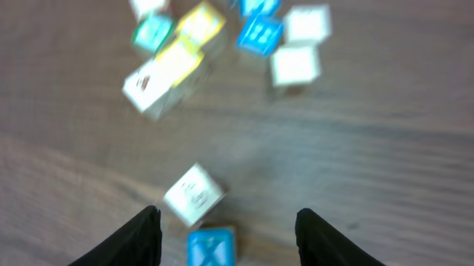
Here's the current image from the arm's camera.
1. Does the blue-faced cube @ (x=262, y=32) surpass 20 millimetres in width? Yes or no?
Yes.
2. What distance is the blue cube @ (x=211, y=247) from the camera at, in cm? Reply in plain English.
In this image, the depth of the blue cube @ (x=211, y=247) is roughly 15.8 centimetres.
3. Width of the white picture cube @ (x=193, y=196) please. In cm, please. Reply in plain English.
For the white picture cube @ (x=193, y=196), the width is 3.4 centimetres.
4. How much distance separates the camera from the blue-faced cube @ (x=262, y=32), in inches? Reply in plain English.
Relative to the camera, the blue-faced cube @ (x=262, y=32) sits at a depth of 7.7 inches.
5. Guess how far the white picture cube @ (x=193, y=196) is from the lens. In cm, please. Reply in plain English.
The camera is separated from the white picture cube @ (x=193, y=196) by 16.7 centimetres.
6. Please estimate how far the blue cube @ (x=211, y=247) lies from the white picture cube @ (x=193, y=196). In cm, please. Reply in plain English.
The straight-line distance between the blue cube @ (x=211, y=247) and the white picture cube @ (x=193, y=196) is 3.6 centimetres.
